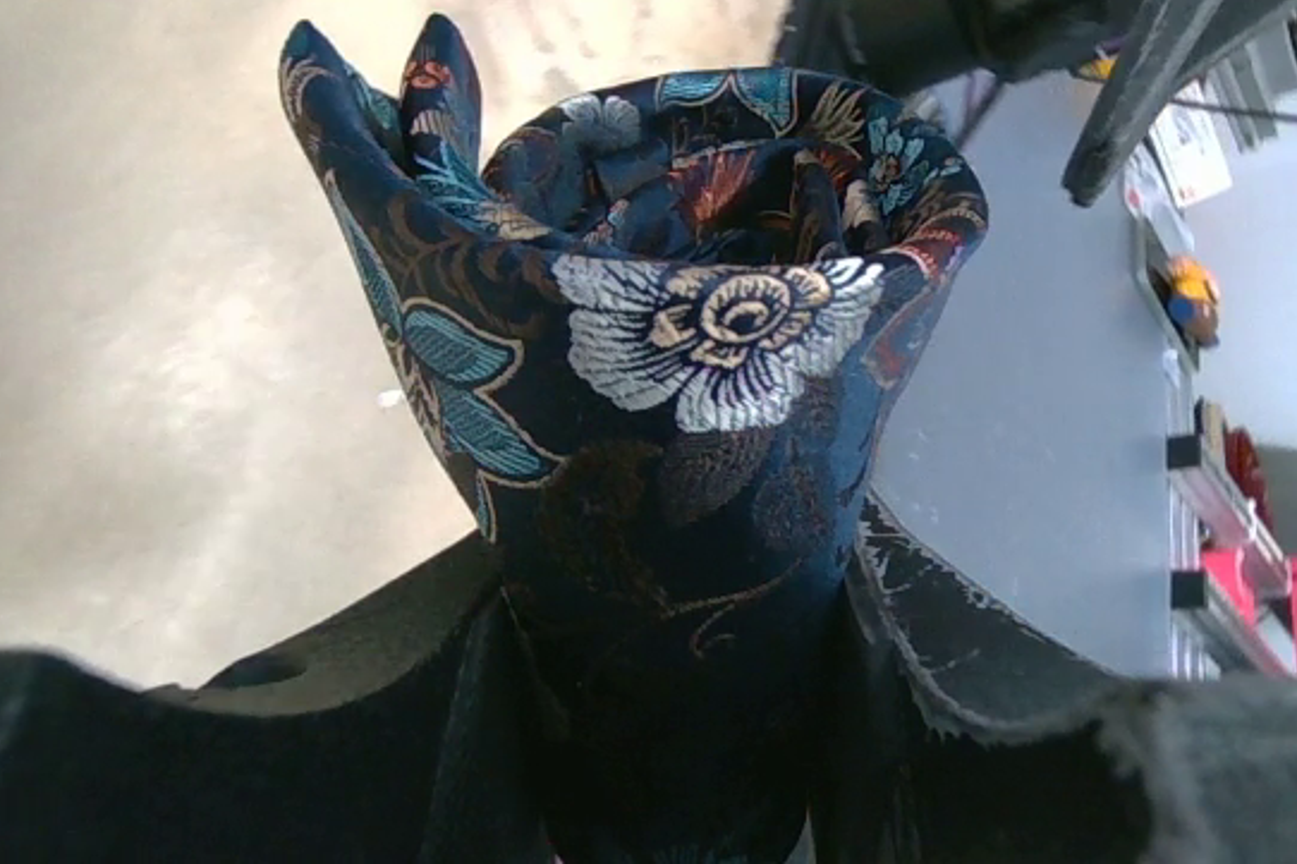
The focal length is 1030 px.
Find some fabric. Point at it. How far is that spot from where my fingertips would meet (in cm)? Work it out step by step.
Where the fingertips would meet: at (708, 474), depth ≈ 14.8 cm
Fabric: at (659, 295), depth ≈ 7.3 cm
Ahead = object depth - fingertip depth = 7.3 - 14.8 = -7.5 cm
Right of the fingertips ≈ 0.0 cm
Down from the fingertips ≈ -2.5 cm
Total distance = √(ahead² + right² + down²) = √((-7.5)² + 0.0² + (-2.5)²) = 7.9 cm
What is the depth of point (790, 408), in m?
0.080
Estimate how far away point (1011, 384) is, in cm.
60.0
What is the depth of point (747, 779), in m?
0.106
